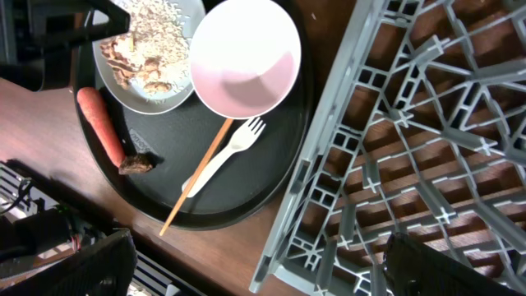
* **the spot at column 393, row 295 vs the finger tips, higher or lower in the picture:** lower
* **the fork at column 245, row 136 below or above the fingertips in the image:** above
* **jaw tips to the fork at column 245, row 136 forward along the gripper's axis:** 23.1 centimetres
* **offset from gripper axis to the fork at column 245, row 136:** 2.0 centimetres left, 5.2 centimetres down
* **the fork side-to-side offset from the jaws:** 2.0 centimetres left
